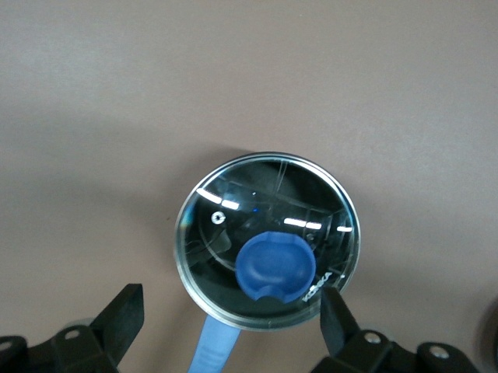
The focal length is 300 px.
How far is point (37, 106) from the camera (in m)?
0.33
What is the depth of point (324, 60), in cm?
32.9
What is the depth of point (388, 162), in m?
0.35
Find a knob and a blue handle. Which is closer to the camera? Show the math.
Knob: pixel (274, 268), depth: about 22.4 cm
Blue handle: pixel (214, 350), depth: about 28.7 cm
Depths: 22.4 < 28.7
Closer: knob
